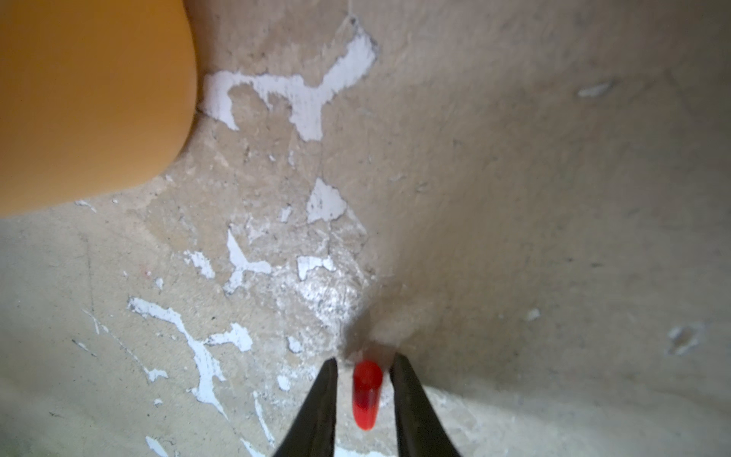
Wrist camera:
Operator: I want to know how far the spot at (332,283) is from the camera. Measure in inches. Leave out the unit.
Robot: 3.8
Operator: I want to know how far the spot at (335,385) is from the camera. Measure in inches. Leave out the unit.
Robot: 3.4
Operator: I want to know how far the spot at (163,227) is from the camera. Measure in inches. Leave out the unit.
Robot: 4.3
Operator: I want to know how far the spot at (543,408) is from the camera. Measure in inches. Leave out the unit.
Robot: 3.5
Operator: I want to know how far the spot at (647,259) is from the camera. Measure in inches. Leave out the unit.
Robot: 2.7
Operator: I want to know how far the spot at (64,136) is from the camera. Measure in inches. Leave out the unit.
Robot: 2.1
